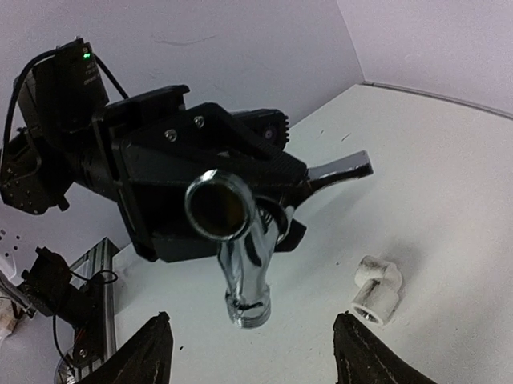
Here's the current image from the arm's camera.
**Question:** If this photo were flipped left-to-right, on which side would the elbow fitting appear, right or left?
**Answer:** Left.

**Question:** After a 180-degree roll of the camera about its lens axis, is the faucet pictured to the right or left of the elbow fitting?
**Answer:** Right.

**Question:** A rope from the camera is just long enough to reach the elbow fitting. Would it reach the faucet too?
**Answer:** Yes.

